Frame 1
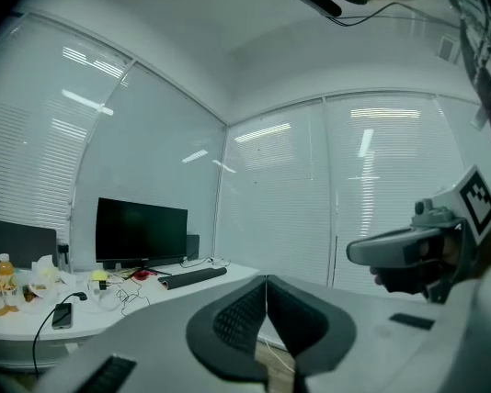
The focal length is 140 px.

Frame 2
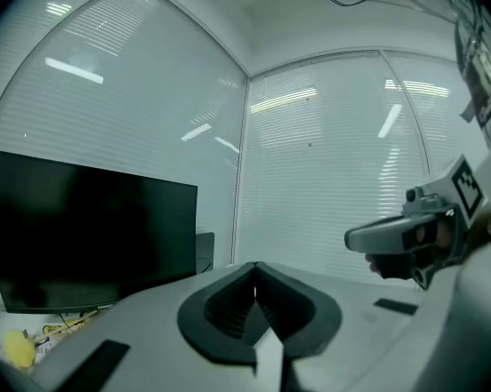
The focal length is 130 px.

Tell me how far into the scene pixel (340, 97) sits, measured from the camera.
61.3 centimetres
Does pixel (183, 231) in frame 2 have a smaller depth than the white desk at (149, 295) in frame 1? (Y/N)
Y
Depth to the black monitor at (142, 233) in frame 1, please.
79.4 centimetres
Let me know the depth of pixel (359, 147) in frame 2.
55.6 centimetres
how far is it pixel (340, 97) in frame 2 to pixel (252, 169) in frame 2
74.6 centimetres
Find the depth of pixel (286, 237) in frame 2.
72.4 centimetres
